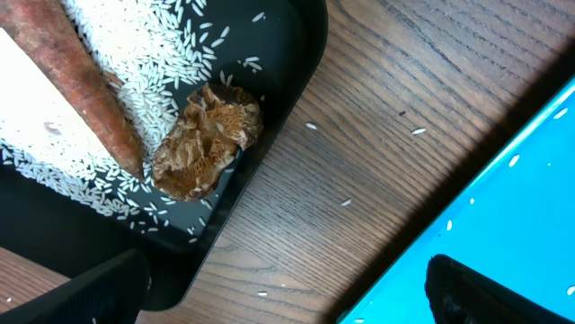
Which direction, left or right, would you tug the sausage near (34, 22) to get it nearer the middle of the image? Answer: Right
If the camera turned away from the black tray near (55, 230) by mistake, from which edge of the view would the black tray near (55, 230) leave, left or right? Answer: Left
